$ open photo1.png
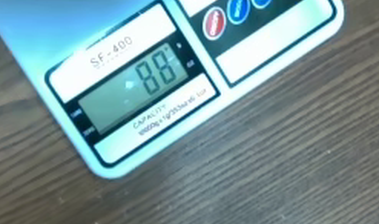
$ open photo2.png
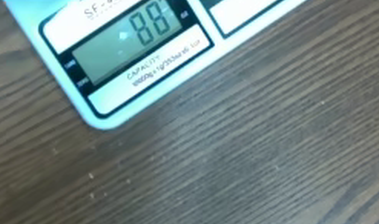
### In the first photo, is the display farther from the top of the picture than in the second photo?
Yes

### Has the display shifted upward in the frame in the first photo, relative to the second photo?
No

